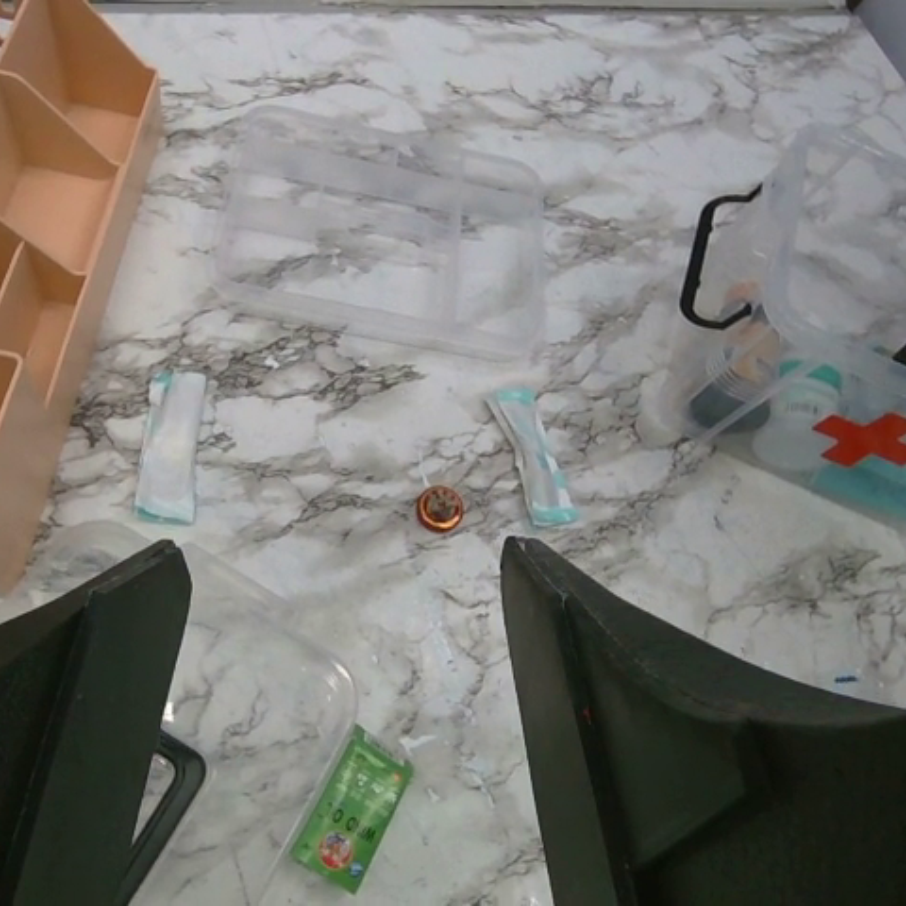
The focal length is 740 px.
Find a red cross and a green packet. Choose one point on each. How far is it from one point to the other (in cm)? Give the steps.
Red cross: pixel (876, 438), depth ≈ 41.3 cm
Green packet: pixel (336, 844), depth ≈ 31.9 cm
Offset in the image plane ≈ 34.9 cm
Depth offset = 41.3 − 31.9 = 9.4 cm
Distance = √(offset in the image plane² + depth offset²) = √(34.9² + 9.4²) = 36.1 cm
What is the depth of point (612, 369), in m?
0.479
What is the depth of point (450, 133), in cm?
54.0
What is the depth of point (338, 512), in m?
0.404
